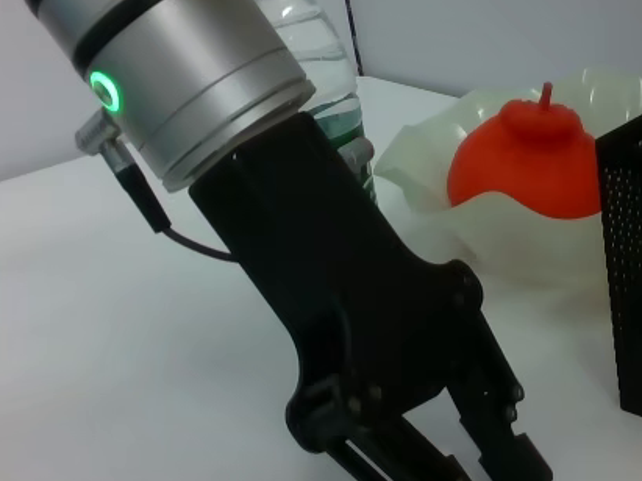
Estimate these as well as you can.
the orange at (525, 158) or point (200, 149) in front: point (200, 149)
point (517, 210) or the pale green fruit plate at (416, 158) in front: point (517, 210)
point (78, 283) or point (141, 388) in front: point (141, 388)
